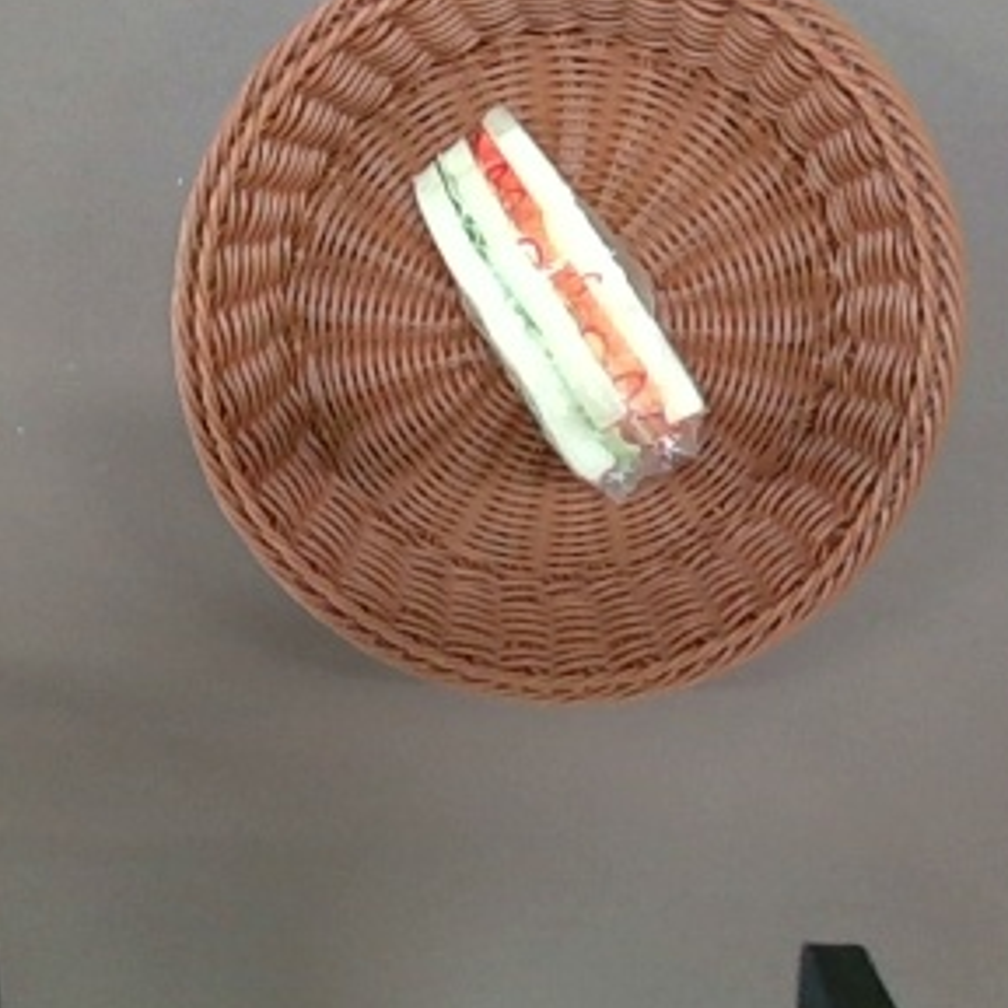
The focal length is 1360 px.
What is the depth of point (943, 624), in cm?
59.6
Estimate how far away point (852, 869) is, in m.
0.632
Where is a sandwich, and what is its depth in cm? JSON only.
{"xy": [558, 302], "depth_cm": 45.9}
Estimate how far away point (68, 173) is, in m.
0.539
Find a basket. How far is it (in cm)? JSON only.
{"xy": [327, 477], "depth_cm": 55.8}
